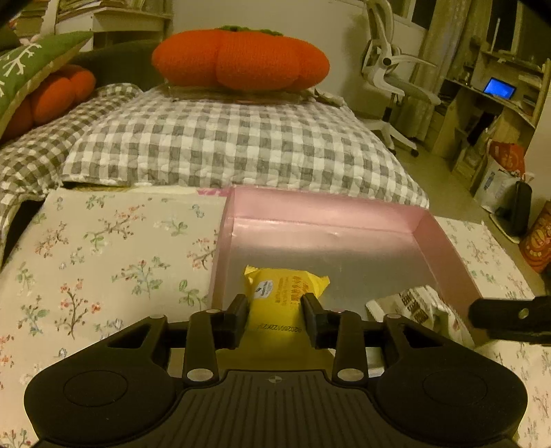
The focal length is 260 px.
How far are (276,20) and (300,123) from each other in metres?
1.83

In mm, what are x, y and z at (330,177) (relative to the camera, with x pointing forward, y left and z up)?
(348, -76, 85)

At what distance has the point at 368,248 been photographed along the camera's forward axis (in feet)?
0.95

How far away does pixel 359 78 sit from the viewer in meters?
1.77

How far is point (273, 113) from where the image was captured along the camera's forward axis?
1.255ft

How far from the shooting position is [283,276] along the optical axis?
0.15 meters

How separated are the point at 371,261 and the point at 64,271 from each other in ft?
1.08

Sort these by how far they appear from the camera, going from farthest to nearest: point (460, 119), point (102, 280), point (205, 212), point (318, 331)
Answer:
point (460, 119) → point (205, 212) → point (102, 280) → point (318, 331)

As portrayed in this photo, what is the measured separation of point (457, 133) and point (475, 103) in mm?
336

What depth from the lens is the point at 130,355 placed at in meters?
0.06

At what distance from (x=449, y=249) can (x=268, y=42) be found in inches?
16.47

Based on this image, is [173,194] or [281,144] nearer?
[173,194]

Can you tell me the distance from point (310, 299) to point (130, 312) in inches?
5.99

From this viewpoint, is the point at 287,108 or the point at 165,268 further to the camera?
the point at 287,108

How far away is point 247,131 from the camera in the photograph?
331mm

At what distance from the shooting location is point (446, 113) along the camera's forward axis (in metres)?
1.59

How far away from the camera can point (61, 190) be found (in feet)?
0.85

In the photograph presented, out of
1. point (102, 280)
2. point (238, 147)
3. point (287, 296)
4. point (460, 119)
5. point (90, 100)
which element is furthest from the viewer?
point (460, 119)

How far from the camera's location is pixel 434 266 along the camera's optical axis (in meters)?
0.27

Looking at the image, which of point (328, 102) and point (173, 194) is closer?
point (173, 194)

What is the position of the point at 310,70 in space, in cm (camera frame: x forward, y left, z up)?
(38.6, -6.0, 29.9)

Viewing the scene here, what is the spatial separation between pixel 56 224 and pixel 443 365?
1.185ft

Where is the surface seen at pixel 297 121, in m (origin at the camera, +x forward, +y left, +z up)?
(0.365, -0.032, 0.179)
